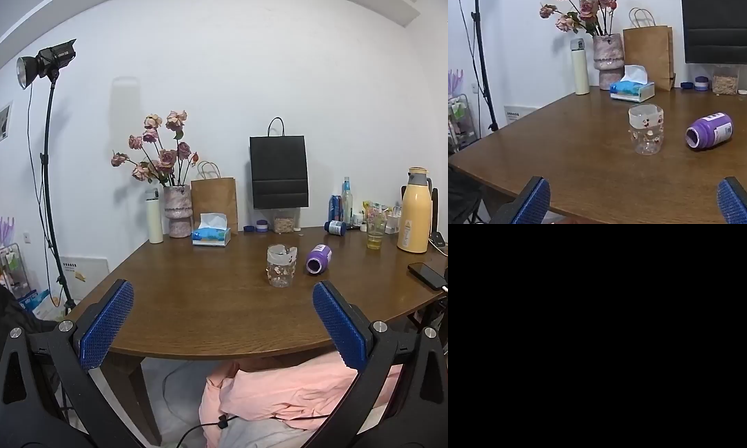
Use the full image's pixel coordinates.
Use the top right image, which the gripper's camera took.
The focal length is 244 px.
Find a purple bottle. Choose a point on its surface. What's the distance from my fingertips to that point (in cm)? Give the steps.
Where the fingertips would meet: at (635, 178), depth: about 12.9 cm
Purple bottle: at (709, 130), depth: about 47.2 cm
Ahead = object depth - fingertip depth = 47.2 - 12.9 = 34.3 cm
Right of the fingertips: about 15.0 cm
Down from the fingertips: about 0.2 cm
Distance = sqrt(ahead^2 + right^2 + down^2) = sqrt(34.3^2 + 15.0^2 + 0.2^2) = 37.4 cm
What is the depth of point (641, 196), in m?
0.371
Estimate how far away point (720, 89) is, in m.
0.884
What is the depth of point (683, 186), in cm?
38.7
